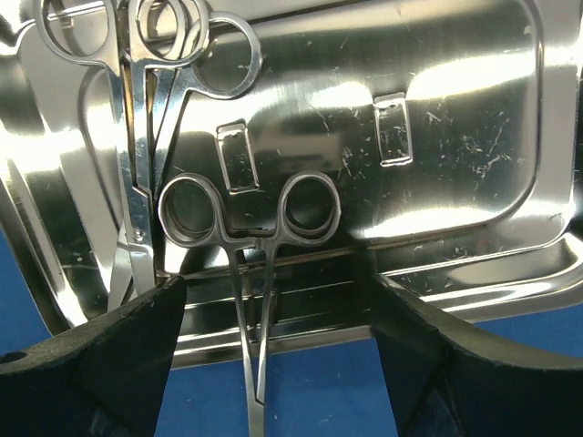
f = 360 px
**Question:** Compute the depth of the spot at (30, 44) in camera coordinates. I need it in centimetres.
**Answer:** It's roughly 12.4 centimeters from the lens.

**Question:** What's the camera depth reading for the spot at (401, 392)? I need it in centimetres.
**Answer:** Somewhere near 10.7 centimeters.

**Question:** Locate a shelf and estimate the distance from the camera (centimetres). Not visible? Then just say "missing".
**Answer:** missing

